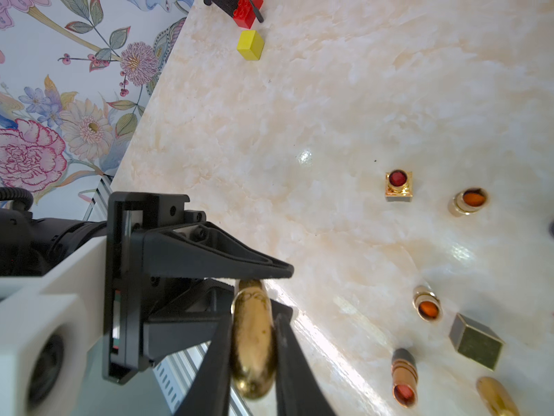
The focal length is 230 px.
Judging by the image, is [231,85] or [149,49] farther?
[149,49]

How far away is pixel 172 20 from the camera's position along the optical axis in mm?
521

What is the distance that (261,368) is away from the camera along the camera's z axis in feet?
0.24

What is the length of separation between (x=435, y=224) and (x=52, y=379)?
11.44 inches

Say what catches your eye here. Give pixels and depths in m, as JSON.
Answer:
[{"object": "cap", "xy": [252, 342], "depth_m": 0.078}]

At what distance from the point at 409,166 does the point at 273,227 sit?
0.17 metres

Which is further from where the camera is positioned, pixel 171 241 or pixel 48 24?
pixel 48 24

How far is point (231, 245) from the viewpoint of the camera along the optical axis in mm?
151

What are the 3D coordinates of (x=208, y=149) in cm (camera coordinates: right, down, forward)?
(-12.5, -9.9, 40.6)

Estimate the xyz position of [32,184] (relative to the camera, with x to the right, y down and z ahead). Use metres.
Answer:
(-0.562, -0.048, 0.475)

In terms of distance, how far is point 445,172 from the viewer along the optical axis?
0.25m

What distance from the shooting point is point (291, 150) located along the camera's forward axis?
1.086 ft

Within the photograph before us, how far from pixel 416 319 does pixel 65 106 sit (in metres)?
0.70

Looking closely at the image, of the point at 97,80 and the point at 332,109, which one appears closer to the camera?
the point at 332,109

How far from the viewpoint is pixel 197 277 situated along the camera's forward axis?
0.368 ft

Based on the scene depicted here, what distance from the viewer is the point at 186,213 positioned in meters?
0.16

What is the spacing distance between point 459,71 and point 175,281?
1.062 ft

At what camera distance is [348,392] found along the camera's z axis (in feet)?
0.88
